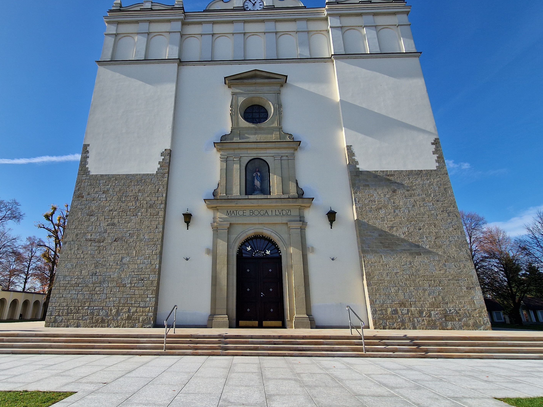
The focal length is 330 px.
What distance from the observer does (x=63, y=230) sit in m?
16.2

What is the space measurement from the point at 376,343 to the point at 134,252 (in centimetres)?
790

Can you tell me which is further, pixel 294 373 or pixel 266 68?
pixel 266 68

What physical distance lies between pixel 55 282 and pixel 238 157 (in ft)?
25.3

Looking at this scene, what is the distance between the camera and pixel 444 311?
442 inches

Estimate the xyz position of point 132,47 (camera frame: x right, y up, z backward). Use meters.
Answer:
(-6.29, 7.03, -14.15)

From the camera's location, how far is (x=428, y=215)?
40.3 feet

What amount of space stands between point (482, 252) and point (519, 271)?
2.40 m

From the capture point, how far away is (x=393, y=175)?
12.8 metres

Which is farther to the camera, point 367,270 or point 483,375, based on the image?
point 367,270

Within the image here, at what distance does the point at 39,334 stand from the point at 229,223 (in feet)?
20.9

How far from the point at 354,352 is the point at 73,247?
31.0 feet

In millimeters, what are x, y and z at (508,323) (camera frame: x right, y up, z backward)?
(19534, -9921, -30558)

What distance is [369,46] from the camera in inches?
578

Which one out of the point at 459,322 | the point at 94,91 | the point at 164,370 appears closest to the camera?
the point at 164,370

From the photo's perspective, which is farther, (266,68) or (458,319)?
(266,68)

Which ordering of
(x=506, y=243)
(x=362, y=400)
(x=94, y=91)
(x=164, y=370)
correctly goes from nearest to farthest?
1. (x=362, y=400)
2. (x=164, y=370)
3. (x=94, y=91)
4. (x=506, y=243)

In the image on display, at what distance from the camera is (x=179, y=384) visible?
4867 millimetres

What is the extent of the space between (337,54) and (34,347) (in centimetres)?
1463

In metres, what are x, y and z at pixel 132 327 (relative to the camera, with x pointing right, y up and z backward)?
(-4.48, -3.92, -10.40)

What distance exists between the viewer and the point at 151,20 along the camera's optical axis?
47.7ft

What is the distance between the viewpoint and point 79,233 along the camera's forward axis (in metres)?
11.2

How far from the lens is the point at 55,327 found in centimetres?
1012
